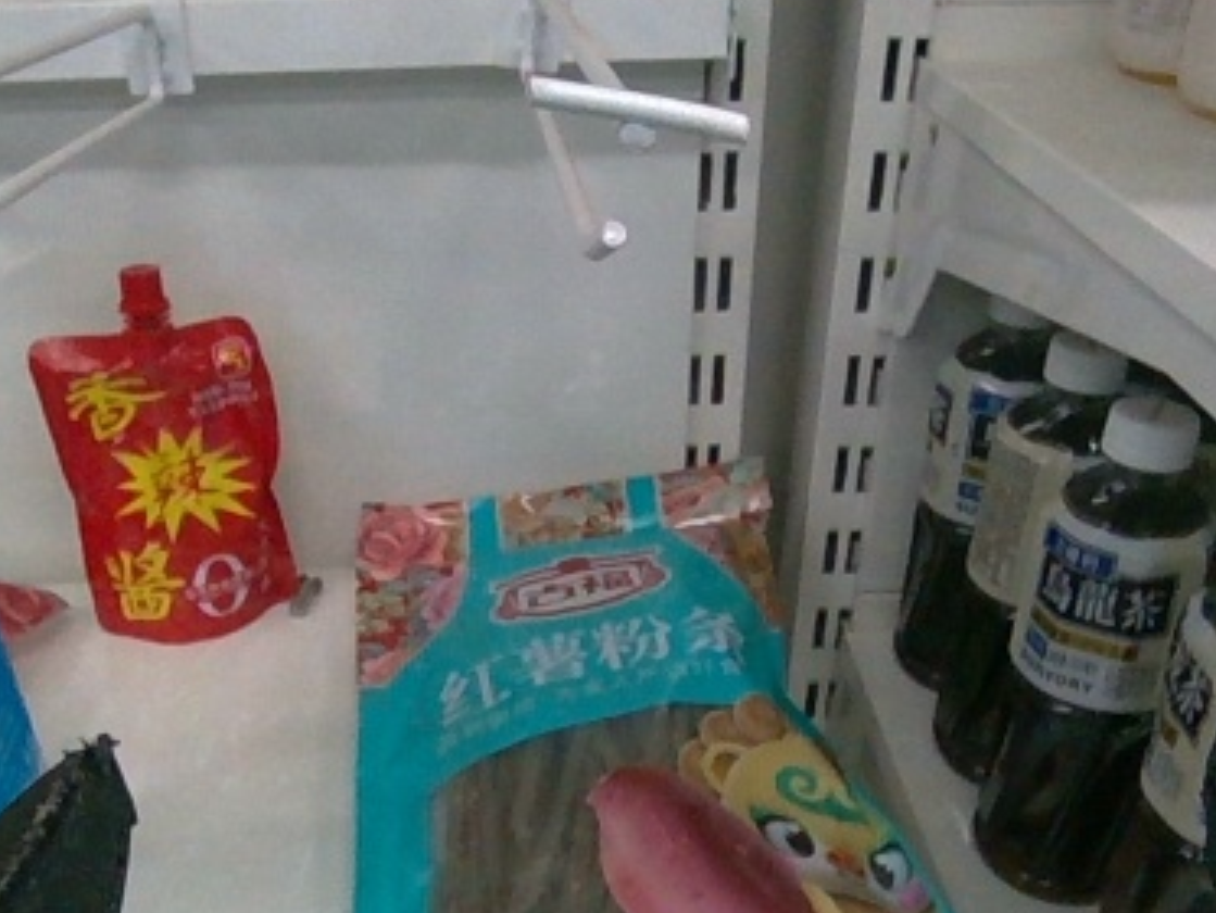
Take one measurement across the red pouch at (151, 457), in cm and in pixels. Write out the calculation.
Physical size ≈ 9.3 cm
Edge pixels: (67, 480), (275, 424)
Apparent size = √((275 - 67)² + (480 - 424)²) = 215 px
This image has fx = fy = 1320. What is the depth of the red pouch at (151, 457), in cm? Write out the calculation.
Distance from the camera = focal length × physical size / apparent size = 1320 × 9.3 / 215 = 57.1 cm
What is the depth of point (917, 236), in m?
0.571
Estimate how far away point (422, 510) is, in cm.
64.4
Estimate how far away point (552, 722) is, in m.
0.487
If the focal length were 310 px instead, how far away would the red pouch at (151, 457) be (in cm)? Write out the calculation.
Distance from the camera = focal length × physical size / apparent size = 310 × 9.3 / 215 = 13.4 cm
